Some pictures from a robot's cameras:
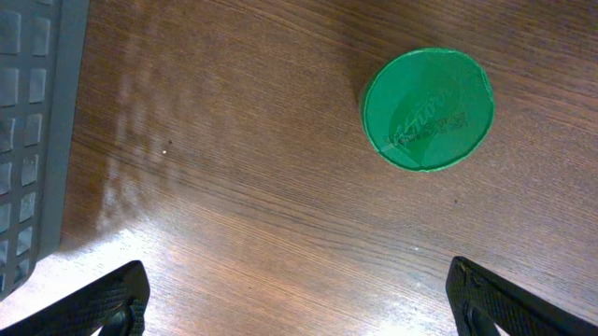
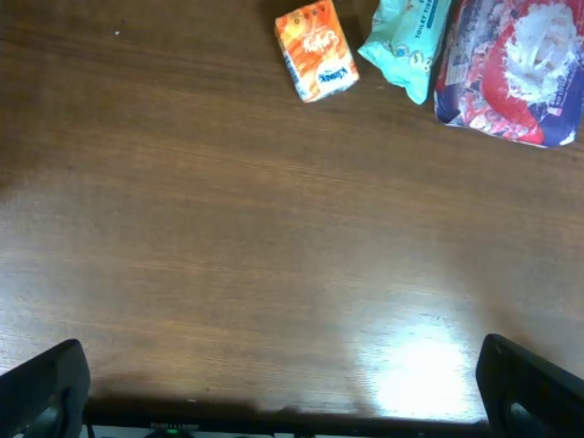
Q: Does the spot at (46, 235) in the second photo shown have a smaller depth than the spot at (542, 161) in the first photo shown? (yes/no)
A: No
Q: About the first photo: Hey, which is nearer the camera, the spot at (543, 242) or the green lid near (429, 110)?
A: The green lid near (429, 110)
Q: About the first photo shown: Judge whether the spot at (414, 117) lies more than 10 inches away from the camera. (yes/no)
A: No
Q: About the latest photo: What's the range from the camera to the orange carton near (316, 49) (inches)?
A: 13.6 inches
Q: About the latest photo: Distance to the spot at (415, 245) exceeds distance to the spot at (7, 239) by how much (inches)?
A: 2.7 inches
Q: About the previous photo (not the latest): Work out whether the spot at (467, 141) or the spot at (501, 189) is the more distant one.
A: The spot at (501, 189)
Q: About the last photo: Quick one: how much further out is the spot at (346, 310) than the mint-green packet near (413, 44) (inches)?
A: 2.7 inches
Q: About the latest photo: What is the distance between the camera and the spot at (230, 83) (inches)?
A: 14.3 inches
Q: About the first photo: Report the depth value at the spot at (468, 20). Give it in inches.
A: 8.5 inches
